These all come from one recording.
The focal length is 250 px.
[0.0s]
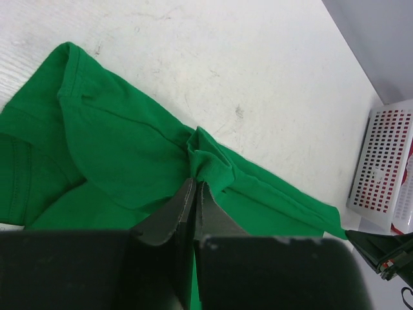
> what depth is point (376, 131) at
roughly 24.8 inches
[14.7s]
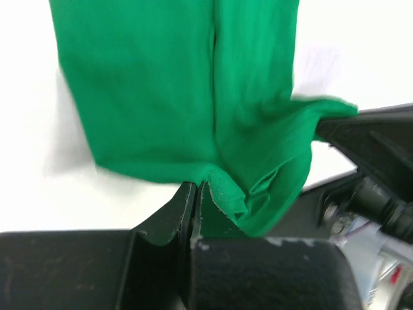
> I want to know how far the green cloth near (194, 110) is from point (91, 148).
roughly 3.4 inches
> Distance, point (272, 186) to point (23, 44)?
roughly 8.1 inches
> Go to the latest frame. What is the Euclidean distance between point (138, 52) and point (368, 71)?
roughly 13.7 inches
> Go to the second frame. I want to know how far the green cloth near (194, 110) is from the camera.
roughly 8.5 inches
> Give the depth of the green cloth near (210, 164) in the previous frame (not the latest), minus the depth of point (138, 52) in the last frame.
-1.2 inches
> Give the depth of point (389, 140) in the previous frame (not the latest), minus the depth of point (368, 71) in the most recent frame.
8.9 inches
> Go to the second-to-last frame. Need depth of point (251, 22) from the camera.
roughly 13.4 inches
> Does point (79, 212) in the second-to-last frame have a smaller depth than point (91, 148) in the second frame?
no
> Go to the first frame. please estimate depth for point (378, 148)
roughly 24.2 inches
